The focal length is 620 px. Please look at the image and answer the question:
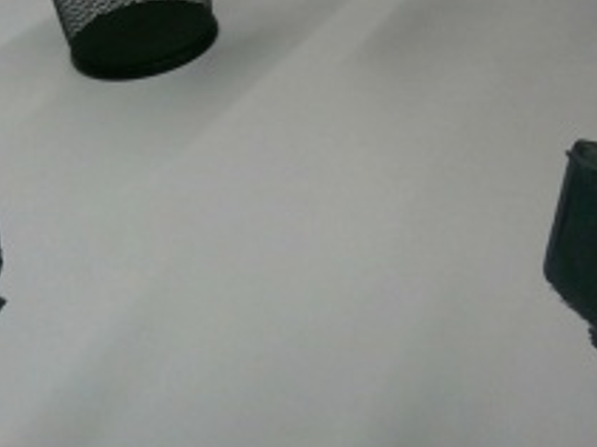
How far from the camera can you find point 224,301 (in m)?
0.19

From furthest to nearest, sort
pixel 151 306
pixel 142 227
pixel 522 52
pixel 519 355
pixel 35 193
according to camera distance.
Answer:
pixel 522 52
pixel 35 193
pixel 142 227
pixel 151 306
pixel 519 355

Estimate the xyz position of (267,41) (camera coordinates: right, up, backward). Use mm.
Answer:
(-17, 97, -323)

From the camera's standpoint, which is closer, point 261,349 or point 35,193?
point 261,349

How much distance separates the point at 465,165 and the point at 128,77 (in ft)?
0.56

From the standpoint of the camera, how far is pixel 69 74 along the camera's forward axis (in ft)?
1.04

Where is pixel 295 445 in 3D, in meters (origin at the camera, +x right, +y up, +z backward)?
(-0.001, -0.055, -0.157)

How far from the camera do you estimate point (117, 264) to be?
209 mm

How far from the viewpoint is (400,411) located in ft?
0.53

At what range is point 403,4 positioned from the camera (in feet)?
1.11

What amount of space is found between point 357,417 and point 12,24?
0.35 m

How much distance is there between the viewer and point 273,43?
12.54 inches

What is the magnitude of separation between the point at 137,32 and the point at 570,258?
253mm

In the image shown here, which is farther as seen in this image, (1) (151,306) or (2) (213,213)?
(2) (213,213)

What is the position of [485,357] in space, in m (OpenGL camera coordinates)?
(0.049, -0.036, -0.173)

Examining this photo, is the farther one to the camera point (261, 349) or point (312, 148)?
point (312, 148)

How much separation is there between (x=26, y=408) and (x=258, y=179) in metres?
0.12

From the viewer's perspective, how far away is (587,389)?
164mm

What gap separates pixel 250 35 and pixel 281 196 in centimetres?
13.7

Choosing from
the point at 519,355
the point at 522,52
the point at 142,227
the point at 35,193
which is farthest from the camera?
the point at 522,52

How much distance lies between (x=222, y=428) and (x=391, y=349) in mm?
51

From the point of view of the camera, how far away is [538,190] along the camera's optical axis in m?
0.22

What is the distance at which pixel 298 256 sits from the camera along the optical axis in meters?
0.21
